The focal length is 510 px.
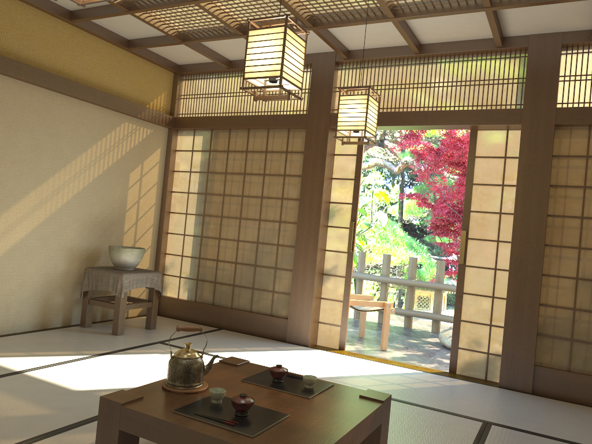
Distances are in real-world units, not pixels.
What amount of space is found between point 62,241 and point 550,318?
4.47m

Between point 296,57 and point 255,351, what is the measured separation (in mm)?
3000

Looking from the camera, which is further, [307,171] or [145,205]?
[145,205]

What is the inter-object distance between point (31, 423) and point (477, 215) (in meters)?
3.79

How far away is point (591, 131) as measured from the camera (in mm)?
4183

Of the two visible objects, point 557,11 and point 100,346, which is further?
point 100,346

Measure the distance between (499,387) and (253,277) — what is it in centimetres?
264

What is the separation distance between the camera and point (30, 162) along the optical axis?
462cm

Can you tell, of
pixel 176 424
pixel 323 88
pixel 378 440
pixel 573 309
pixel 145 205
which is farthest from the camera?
pixel 145 205

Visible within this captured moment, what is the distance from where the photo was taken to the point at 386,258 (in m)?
7.67

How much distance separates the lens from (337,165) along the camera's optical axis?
17.5 ft

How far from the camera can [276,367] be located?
269cm

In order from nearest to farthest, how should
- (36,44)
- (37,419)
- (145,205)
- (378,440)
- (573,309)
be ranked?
(378,440)
(37,419)
(573,309)
(36,44)
(145,205)

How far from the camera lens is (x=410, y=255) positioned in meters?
10.9

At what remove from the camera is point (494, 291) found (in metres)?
4.55

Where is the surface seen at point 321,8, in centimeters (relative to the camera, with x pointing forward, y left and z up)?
(423, -21, 176)

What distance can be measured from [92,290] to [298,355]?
7.00 feet

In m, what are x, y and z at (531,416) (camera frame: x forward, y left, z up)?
(3.60, -1.65, -1.37)

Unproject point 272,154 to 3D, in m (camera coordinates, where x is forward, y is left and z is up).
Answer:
(5.57, 0.26, 0.73)

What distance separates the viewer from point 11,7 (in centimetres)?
436

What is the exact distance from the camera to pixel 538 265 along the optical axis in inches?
166

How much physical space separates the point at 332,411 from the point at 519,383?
8.49 feet

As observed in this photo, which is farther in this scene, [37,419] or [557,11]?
[557,11]
